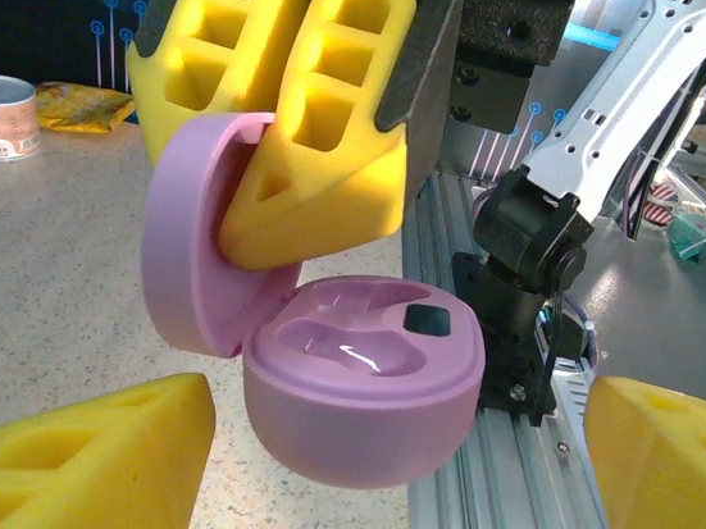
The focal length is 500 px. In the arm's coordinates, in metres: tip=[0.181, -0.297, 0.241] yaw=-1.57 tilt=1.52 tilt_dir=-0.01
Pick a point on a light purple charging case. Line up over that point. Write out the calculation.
Light purple charging case: at (363, 391)
Spot straight below the gripper: (397, 404)
Gap right in the image ≈ -0.010 m
Gap up in the image ≈ -0.019 m (as if seen from straight overhead; perspective puts the point's pixel above the landing spot)
Image right, in the arm's axes = (cos(yaw), sin(yaw)) = (cos(-1.57), sin(-1.57)) = (0.001, -1.000)
Image up, in the arm's axes = (-sin(yaw), cos(yaw)) = (1.000, 0.001)
Move = gap right × image right + gap up × image up = -0.010 × (0.001, -1.000) + (-0.019) × (1.000, 0.001) = (-0.019, 0.010) m
Goal = tip + move = (0.181, -0.297) + (-0.019, 0.010) = (0.162, -0.287) m
Distance to move = √((-0.019)² + 0.010²) = 0.021 m
Lined up to begin with (within 0.02 m)? 0.021 ≥ 0.02, so no
